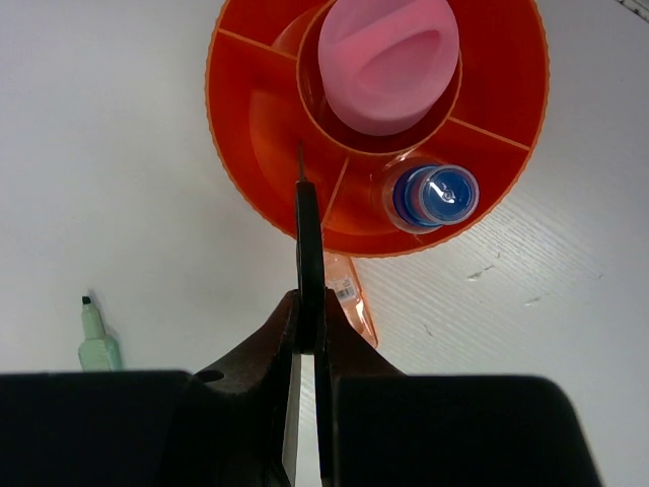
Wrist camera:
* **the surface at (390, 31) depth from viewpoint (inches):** 4
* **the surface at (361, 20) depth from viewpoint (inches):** 4
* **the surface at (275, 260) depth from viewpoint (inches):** 11
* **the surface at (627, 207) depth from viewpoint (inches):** 10
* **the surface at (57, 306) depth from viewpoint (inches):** 12
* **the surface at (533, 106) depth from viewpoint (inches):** 7
